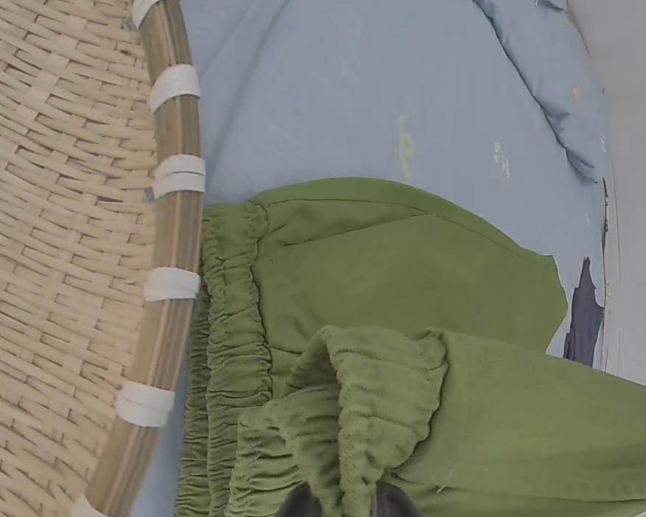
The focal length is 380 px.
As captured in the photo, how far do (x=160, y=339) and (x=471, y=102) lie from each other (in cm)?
41.1

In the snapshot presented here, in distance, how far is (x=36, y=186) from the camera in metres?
0.116

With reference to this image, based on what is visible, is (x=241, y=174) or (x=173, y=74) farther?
(x=241, y=174)

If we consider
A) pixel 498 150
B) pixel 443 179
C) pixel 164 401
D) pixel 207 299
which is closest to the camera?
pixel 164 401

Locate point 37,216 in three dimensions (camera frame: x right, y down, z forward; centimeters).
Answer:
(-9.8, -1.6, 11.5)

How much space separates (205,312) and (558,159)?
2.411 ft

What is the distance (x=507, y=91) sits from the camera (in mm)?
486

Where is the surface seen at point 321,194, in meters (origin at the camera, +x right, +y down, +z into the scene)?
(-0.001, -0.033, 0.197)

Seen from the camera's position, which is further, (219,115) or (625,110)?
(625,110)

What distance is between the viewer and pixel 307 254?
0.637 feet

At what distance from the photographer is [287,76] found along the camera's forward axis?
0.214m

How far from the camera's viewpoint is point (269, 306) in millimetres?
167

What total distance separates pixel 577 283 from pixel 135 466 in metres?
0.807

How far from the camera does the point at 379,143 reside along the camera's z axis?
26.7 centimetres

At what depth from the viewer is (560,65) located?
56.2 centimetres

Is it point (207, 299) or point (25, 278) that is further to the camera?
point (207, 299)

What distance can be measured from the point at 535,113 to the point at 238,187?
0.596 m

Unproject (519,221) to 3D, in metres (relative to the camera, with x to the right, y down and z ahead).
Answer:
(0.248, -0.050, 0.449)

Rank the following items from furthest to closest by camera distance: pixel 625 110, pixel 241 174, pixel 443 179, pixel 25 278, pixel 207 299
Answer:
pixel 625 110 → pixel 443 179 → pixel 241 174 → pixel 207 299 → pixel 25 278

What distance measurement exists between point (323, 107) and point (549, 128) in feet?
1.986

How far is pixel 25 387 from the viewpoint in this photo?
98 mm

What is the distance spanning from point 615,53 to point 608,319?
3.819 feet

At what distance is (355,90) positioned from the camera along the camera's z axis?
25.5 centimetres
